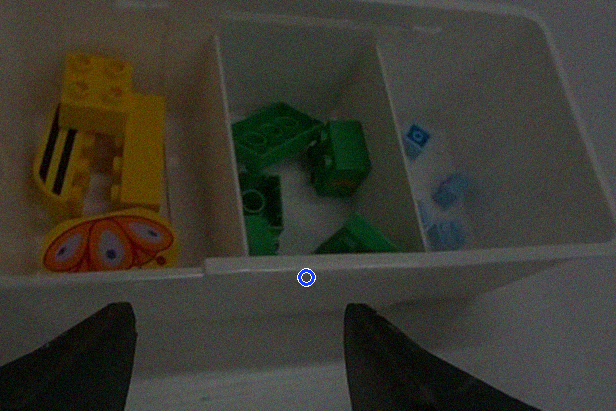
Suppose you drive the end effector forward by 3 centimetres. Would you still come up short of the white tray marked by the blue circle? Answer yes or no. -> yes
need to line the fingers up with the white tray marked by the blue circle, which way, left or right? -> right
